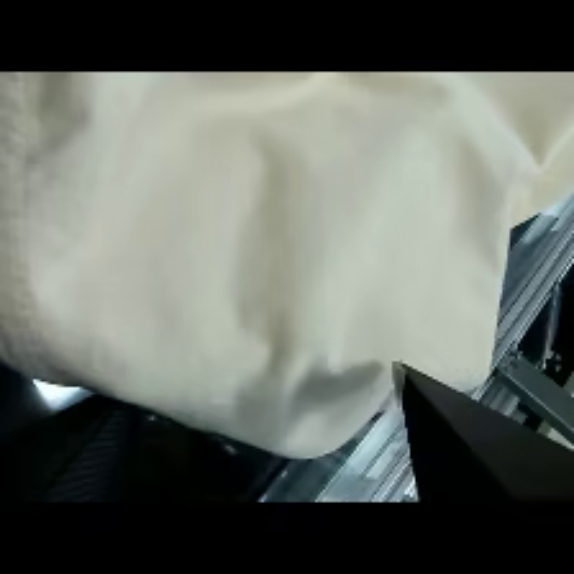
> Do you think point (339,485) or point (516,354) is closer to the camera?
The nearer one is point (339,485).
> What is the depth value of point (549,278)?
It's about 62 centimeters away.
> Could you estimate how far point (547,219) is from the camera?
The depth is 58 centimeters.
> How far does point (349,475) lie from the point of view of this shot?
Maybe 42 centimeters.
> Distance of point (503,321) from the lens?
The depth is 58 centimeters.
